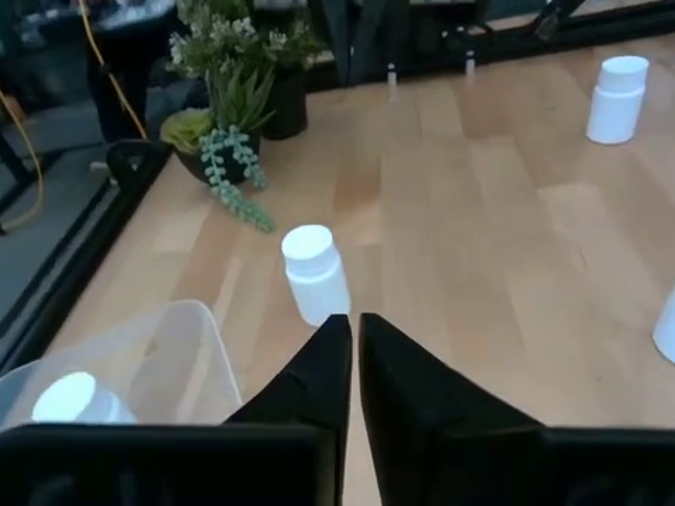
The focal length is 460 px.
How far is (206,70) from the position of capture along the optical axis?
488 mm

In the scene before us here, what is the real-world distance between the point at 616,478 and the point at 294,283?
29.0 centimetres

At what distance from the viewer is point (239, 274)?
16.02 inches

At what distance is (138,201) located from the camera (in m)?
0.54

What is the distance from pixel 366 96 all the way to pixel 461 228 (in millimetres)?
322

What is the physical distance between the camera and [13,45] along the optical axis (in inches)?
72.28

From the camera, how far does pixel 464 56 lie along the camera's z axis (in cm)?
63.2

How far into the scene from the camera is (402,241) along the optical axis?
0.40 metres

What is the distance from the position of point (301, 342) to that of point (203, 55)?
1.123ft

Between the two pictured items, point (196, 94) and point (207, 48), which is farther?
point (196, 94)

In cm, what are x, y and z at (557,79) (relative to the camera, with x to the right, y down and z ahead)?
(27.1, -21.5, 57.7)

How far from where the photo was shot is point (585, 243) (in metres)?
0.36

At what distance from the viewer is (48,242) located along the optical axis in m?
2.12

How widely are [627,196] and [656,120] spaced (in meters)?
0.14

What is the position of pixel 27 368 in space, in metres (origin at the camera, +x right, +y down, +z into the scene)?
(-0.185, 0.069, 0.260)

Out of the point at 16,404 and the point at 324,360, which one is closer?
the point at 324,360

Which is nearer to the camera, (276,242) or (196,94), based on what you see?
(276,242)

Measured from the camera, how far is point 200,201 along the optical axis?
0.51 metres

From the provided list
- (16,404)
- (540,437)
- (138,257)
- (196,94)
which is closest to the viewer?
(540,437)

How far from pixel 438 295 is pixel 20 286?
6.997ft

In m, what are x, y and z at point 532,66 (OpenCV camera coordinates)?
(0.258, -0.248, 0.619)

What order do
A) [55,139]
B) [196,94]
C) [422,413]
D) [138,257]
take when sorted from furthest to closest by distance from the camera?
[55,139], [196,94], [138,257], [422,413]

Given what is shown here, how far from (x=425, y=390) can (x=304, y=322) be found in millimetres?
288
